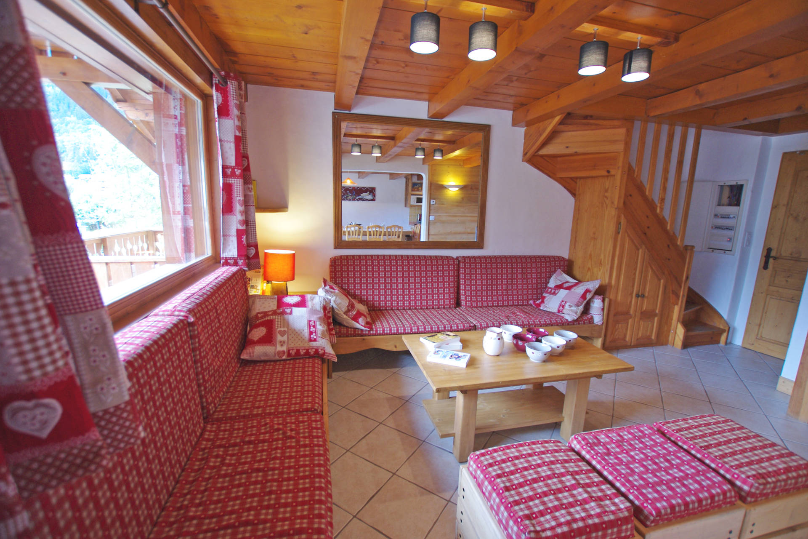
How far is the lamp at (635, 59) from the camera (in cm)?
188.1
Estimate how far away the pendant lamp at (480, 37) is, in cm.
167.5
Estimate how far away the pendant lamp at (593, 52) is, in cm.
181.8
